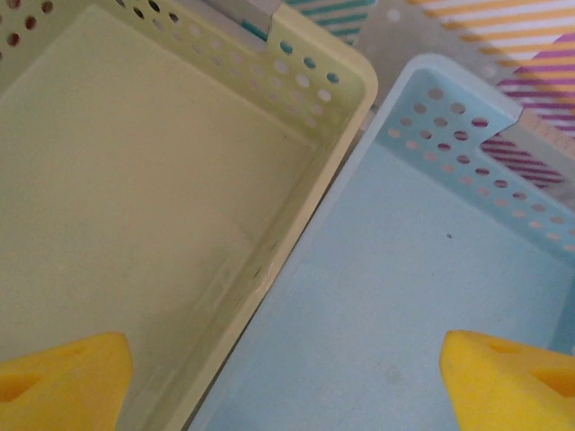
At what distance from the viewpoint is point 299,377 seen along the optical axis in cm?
21.7

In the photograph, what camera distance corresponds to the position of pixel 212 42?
0.214m

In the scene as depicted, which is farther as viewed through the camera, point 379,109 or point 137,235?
point 137,235

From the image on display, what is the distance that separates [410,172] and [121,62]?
21.6 centimetres

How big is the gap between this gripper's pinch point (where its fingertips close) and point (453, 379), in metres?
0.043

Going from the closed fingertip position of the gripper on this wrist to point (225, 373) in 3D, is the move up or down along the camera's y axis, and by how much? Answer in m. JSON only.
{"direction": "down", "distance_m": 0.025}

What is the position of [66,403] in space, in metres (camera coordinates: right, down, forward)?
(-0.042, 0.036, 0.068)

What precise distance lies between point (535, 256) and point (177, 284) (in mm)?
256

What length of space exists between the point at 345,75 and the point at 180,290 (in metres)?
0.156

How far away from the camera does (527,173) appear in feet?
0.721

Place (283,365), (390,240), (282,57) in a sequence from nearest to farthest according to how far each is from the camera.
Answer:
(282,57), (283,365), (390,240)

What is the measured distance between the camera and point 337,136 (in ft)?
0.585

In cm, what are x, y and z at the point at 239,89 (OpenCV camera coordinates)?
(-3.0, -8.8, 24.4)

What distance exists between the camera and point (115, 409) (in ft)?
0.284

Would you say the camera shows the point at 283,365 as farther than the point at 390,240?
No

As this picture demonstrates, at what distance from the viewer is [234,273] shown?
0.226 meters

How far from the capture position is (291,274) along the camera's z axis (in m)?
0.148

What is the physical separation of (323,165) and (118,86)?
0.161m

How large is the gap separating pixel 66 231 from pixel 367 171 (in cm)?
20.1

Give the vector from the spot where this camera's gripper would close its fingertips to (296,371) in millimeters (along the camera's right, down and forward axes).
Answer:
(8, 61, 125)

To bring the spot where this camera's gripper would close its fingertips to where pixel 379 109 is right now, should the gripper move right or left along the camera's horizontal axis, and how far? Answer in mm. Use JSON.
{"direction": "right", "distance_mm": 46}

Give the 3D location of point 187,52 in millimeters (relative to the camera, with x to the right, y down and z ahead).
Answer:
(-65, -111, 238)

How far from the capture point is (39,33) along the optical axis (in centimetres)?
22.5

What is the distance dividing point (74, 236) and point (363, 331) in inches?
7.52

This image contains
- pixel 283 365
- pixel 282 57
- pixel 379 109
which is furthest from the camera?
pixel 283 365

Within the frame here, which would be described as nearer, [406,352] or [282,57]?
[282,57]

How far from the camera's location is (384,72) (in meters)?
0.244
